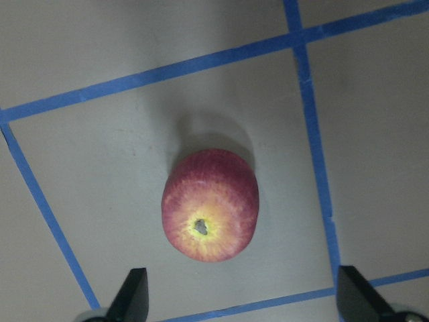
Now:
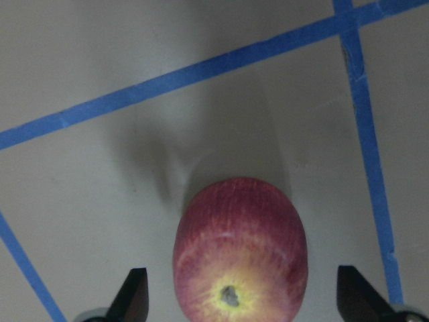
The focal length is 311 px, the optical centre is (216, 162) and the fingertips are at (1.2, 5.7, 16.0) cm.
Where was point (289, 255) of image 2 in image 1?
[243, 199]
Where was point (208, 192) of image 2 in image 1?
[190, 156]
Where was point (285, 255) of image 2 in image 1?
[240, 199]
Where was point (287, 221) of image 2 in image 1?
[244, 177]
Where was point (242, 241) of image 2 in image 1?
[210, 186]
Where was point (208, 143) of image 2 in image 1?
[192, 121]
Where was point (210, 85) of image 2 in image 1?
[195, 78]
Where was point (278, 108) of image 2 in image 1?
[246, 98]
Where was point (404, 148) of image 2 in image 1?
[341, 136]
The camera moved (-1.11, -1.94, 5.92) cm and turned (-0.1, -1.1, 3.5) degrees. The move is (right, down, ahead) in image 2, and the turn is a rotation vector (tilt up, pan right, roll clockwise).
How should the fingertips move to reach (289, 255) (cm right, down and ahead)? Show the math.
In image 1: (243, 199)
Lens distortion: small
Without the rotation = (243, 199) rotated by (0.1, 1.1, -3.5) degrees = (251, 197)
Shift in y = 197 - 255 = -58 px
Pixels from centre = 197 - 162 = 35 px
Depth = (focal length * move down - pixels from centre * move ahead) / shift = (311 * (-1.94) - 35 * 5.92) / (-58) = (-603.34 - 207.2) / (-58) = -810.54 / (-58) = 14.0 cm
Right of the camera = (x - centre x) * depth / focal length = (289 - 216) * 14.0 / 311 = 3.3 cm
Down from the camera = (y - centre y) * depth / focal length = (255 - 162) * 14.0 / 311 = 4.2 cm
Offset = (right, down, depth) - fingertips = (3.3, 4.2, 14.0) - (1.2, 5.7, 16.0) = (2.1, -1.5, -2.0) cm
Would closing now pinch that exact spot? maybe
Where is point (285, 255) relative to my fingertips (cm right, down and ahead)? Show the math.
In image 1: (240, 199)
Lens distortion: small
Without the rotation = (240, 199) rotated by (0.1, 1.1, -3.5) degrees = (248, 197)
Shift in y = 197 - 255 = -58 px
Pixels from centre = 197 - 162 = 35 px
Depth = (focal length * move down - pixels from centre * move ahead) / shift = (311 * (-1.94) - 35 * 5.92) / (-58) = (-603.34 - 207.2) / (-58) = -810.54 / (-58) = 14.0 cm
Right of the camera = (x - centre x) * depth / focal length = (285 - 216) * 14.0 / 311 = 3.1 cm
Down from the camera = (y - centre y) * depth / focal length = (255 - 162) * 14.0 / 311 = 4.2 cm
Offset = (right, down, depth) - fingertips = (3.1, 4.2, 14.0) - (1.2, 5.7, 16.0) = (1.9, -1.5, -2.0) cm
Would closing now pinch that exact spot? maybe
